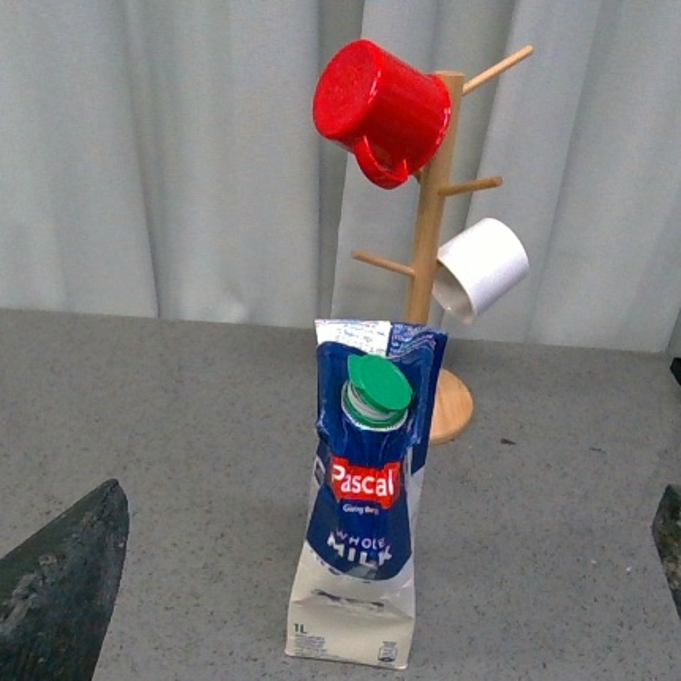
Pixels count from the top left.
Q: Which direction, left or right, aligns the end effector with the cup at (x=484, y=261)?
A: right
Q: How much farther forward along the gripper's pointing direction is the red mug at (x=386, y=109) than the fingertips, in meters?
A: 0.355 meters
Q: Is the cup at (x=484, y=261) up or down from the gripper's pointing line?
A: down
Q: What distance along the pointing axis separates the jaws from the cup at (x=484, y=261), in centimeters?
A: 41.7 centimeters
